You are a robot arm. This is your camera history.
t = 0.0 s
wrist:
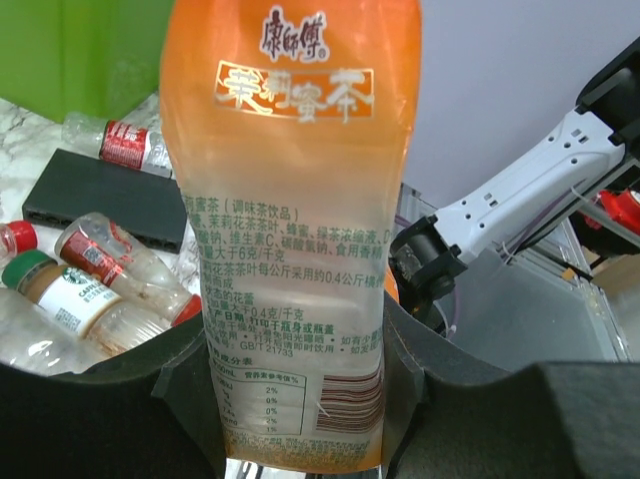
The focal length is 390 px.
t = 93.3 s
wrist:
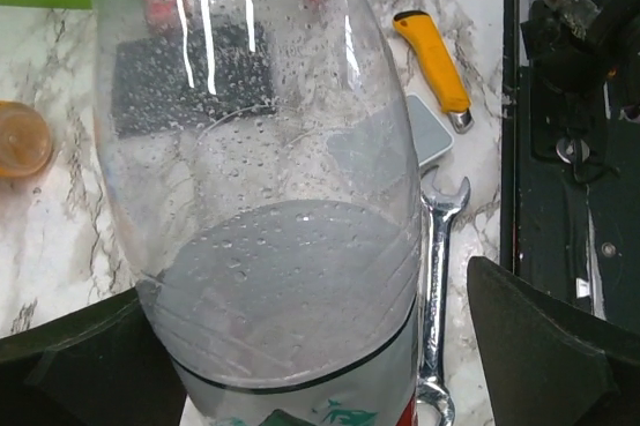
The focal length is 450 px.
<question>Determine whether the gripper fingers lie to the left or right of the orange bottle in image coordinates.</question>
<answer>right</answer>
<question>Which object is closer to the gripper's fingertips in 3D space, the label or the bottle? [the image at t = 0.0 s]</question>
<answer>the label</answer>
